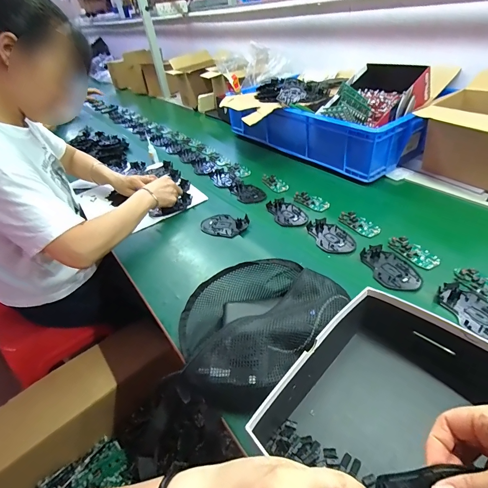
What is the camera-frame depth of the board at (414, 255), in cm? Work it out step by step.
Edges: (389, 238), (436, 266)
True span across the view ≈ 10.5 cm
Apparent span = √((436 − 389)² + (266 − 238)²) = 55 px
Focal length ≈ 310 px
Distance = focal length × true span / apparent span = 310 × 10.5 / 55 = 59.2 cm
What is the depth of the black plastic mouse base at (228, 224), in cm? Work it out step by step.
Edges: (200, 225), (248, 226)
True span across the view ≈ 11.3 cm
Apparent span = √((248 − 200)² + (226 − 225)²) = 48 px
Distance = focal length × true span / apparent span = 310 × 11.3 / 48 = 73.0 cm
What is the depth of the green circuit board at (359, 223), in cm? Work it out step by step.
Edges: (340, 214), (377, 235)
True span across the view ≈ 9.5 cm
Apparent span = √((377 − 340)² + (235 − 214)²) = 43 px
Distance = focal length × true span / apparent span = 310 × 9.5 / 43 = 68.5 cm
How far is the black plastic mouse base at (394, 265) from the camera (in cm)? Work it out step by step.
Edges: (362, 250), (417, 290)
True span across the view ≈ 12.6 cm
Apparent span = √((417 − 362)² + (290 − 250)²) = 68 px
Distance = focal length × true span / apparent span = 310 × 12.6 / 68 = 57.4 cm
